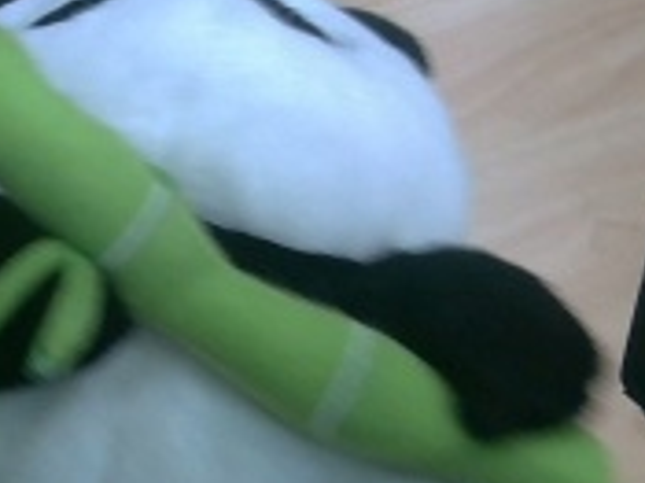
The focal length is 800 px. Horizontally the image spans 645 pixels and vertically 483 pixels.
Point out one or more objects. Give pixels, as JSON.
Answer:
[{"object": "green bamboo stalk", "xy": [230, 300]}]

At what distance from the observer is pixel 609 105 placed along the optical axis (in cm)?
32.5

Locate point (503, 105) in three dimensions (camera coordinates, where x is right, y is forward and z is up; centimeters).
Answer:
(6.6, 31.5, 5.2)

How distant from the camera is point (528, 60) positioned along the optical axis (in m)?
0.33

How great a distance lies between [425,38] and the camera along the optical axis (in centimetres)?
33.0

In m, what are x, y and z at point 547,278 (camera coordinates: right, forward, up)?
(0.070, 0.274, -0.011)

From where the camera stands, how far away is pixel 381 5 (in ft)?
1.11

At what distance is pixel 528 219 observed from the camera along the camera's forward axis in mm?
286

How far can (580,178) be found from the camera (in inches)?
11.85

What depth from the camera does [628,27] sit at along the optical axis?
1.160 feet

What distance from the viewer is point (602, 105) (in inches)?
12.76
